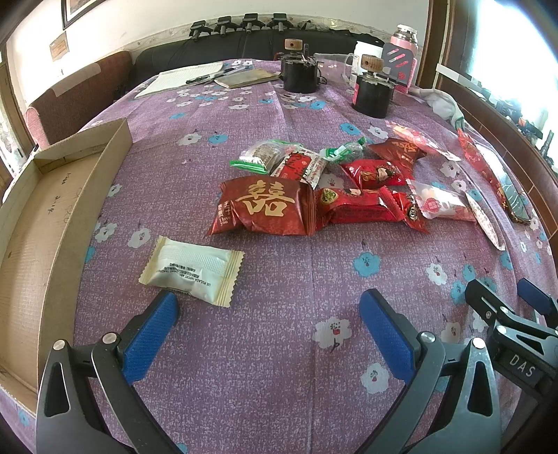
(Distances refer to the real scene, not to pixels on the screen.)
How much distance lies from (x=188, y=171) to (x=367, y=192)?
0.150 meters

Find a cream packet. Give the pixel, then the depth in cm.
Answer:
[191, 270], 11.0 cm

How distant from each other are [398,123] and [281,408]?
350 mm

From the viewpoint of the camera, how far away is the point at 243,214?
4.92 inches

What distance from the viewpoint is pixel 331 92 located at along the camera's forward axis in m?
0.298

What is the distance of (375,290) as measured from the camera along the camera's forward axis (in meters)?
0.101

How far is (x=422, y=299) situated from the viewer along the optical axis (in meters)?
0.109

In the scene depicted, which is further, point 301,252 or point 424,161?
point 424,161

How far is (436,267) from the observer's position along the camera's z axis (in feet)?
0.398

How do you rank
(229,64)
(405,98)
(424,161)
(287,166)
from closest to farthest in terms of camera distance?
(287,166) < (424,161) < (405,98) < (229,64)

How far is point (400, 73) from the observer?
0.248 metres

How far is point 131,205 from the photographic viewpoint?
15.6 centimetres

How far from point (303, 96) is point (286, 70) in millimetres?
59

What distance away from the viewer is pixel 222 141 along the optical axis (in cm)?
20.5

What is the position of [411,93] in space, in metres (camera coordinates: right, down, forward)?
(0.310, -0.295, 0.321)

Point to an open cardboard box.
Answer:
[52,223]

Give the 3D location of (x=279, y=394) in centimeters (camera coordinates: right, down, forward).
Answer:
(0.5, 8.2, 8.3)

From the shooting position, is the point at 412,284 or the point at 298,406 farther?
the point at 412,284

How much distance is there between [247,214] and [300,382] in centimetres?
9.8
